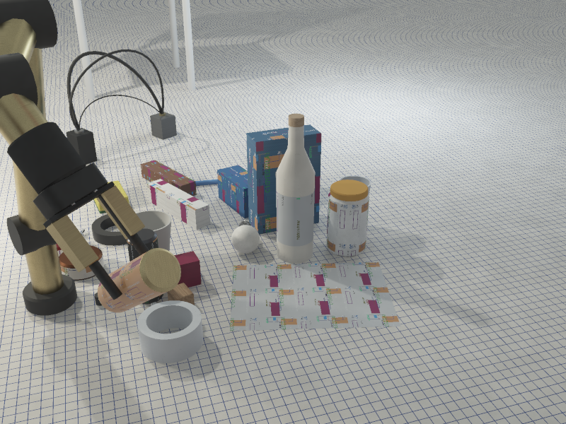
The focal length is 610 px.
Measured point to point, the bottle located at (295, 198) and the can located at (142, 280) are 52.4 centimeters apart.
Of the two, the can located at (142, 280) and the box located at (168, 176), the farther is the box.
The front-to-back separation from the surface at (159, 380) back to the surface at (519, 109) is 121.5 centimeters.
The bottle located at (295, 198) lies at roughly 116.9 centimeters from the camera.
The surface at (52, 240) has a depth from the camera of 104.0 centimeters.
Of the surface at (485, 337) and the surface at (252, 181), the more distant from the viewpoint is the surface at (252, 181).
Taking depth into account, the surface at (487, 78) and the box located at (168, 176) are 157.8 centimeters apart.
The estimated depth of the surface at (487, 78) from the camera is 251.6 centimeters.
